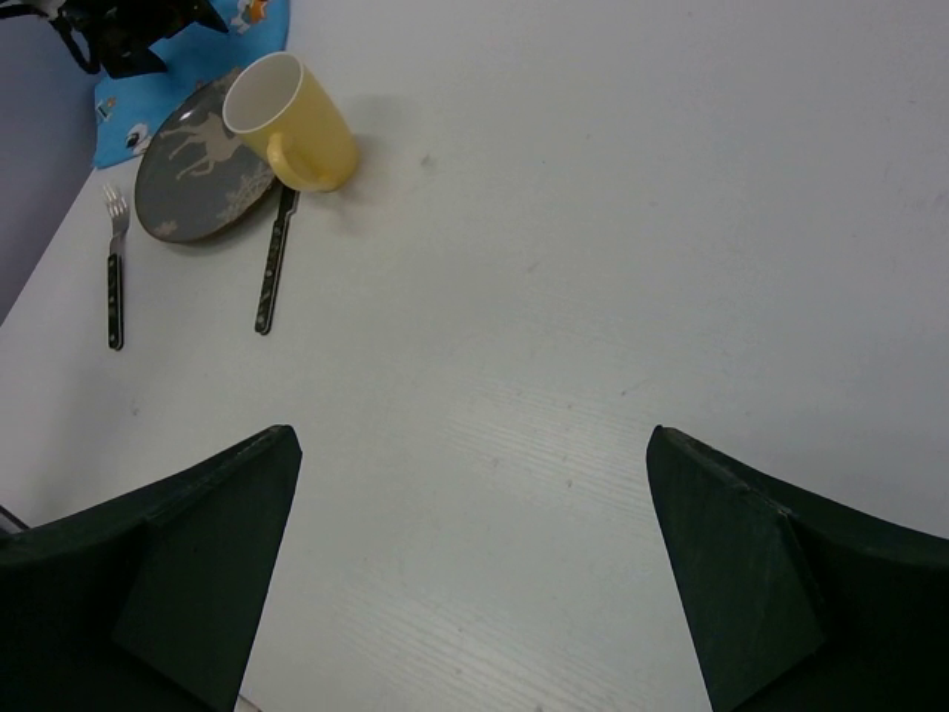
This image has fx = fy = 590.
Does a leftward nudge carry the yellow mug away from the centre or toward the centre of the image?

Away from the centre

Someone who gets it right says the yellow mug is on which side of the gripper in the camera view, left or right?

Left

